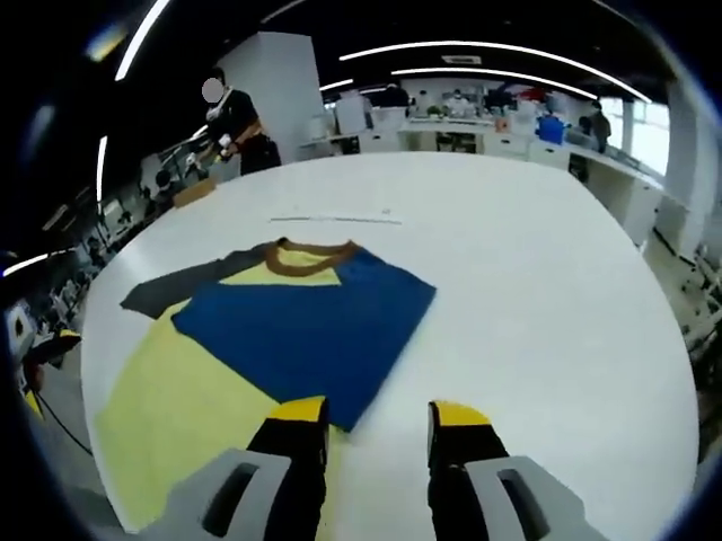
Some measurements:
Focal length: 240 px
[request] How much more distant from the viewpoint is the folded blue sleeve near (305, 327) than pixel (350, 489)?
[reply] approx. 10.0 centimetres
[request] Which would the camera see as farther away: pixel (194, 324) or pixel (415, 349)?
[reply] pixel (194, 324)
[request] Give me the depth of pixel (367, 409).
[reply] approx. 15.1 centimetres
[request] what is distance of pixel (401, 410) to the camera
[reply] approx. 14.8 centimetres
